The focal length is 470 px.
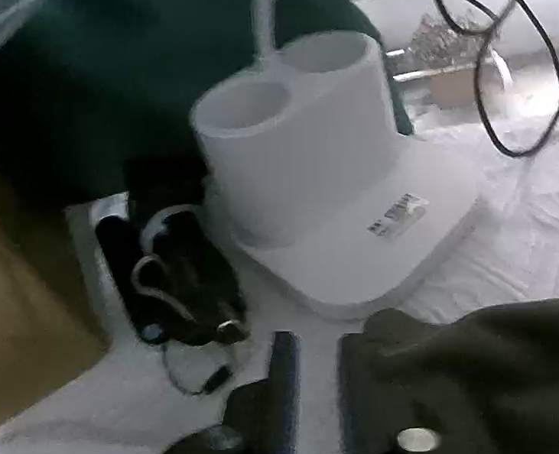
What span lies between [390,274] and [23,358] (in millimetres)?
148

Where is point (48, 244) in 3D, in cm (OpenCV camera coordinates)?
(-11.0, 0.8, 20.4)

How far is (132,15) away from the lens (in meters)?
0.170

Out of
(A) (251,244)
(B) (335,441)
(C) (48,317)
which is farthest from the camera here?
(A) (251,244)

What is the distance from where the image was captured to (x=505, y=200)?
18.9 centimetres

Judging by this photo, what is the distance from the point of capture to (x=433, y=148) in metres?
0.211

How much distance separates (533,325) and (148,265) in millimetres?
145

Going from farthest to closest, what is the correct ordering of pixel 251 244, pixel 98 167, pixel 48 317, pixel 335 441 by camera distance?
pixel 98 167 > pixel 251 244 > pixel 48 317 > pixel 335 441

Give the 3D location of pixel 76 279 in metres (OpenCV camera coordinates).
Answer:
(-0.099, 0.025, 0.214)

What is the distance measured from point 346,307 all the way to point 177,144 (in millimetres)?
119

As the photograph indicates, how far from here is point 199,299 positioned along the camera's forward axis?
0.532ft

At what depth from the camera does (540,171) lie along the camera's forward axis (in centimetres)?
19.4

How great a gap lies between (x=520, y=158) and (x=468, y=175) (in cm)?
3.6

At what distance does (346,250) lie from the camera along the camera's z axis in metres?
0.180

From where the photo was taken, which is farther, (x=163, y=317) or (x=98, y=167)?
(x=98, y=167)

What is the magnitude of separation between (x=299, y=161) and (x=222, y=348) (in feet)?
0.246

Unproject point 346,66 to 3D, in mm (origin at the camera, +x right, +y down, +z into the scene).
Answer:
(25, -63, 175)

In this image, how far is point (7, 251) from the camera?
0.143 metres

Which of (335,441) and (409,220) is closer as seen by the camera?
(335,441)

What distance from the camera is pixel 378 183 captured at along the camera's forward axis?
0.196m

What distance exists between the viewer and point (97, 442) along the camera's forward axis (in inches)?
6.32

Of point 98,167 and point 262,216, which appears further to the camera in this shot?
point 98,167

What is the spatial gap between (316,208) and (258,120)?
0.041 m
